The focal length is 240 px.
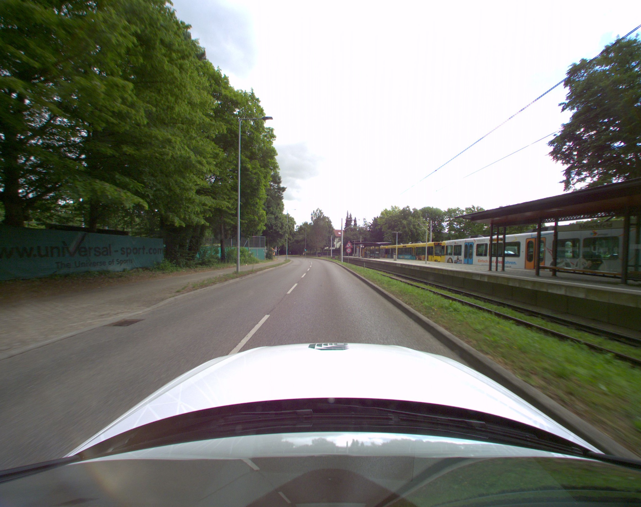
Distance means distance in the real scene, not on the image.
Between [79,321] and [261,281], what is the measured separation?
802 centimetres

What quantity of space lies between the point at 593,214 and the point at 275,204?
39251 mm

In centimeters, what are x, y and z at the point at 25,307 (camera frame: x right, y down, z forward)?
(-765, 139, 612)

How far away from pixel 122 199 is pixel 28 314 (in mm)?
3298

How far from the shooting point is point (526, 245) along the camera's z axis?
16427 mm

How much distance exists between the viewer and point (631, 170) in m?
15.6

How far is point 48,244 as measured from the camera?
30.6 ft

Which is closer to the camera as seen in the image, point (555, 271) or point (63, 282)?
point (63, 282)

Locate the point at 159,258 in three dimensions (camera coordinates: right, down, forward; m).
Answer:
(-10.54, 0.42, 15.30)

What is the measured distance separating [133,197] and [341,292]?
7.06 metres

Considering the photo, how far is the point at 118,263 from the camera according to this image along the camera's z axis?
12314 mm

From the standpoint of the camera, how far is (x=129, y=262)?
13.0 m

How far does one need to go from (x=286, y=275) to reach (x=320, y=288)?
22.1ft

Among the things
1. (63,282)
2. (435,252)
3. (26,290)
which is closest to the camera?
(26,290)

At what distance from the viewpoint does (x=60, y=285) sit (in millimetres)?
8603

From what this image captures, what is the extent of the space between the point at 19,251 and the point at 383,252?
160ft

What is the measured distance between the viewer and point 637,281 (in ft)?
29.8

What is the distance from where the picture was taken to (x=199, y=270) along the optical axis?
17.0 metres

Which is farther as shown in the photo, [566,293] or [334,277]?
[334,277]

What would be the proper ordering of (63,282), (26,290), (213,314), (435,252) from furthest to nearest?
(435,252), (63,282), (26,290), (213,314)

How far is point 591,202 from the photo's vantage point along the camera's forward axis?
8.40m

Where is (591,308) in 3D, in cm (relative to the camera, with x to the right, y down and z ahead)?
(870, 183, 784)

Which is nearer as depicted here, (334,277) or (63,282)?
(63,282)
